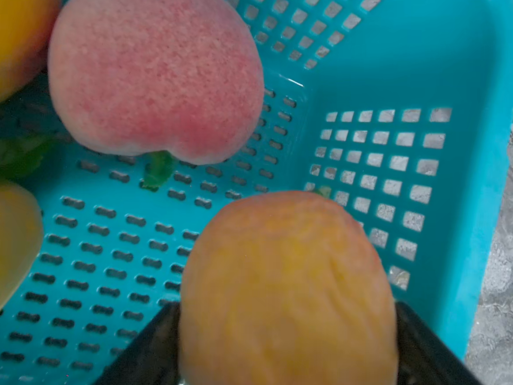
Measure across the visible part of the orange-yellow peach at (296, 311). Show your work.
Actual span ≈ 5.8 cm
Endpoints: (180, 311), (394, 311)
Apparent span = 394 - 180 = 214 px
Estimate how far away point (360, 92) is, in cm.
16.0
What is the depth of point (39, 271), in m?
0.14
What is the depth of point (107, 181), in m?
0.15
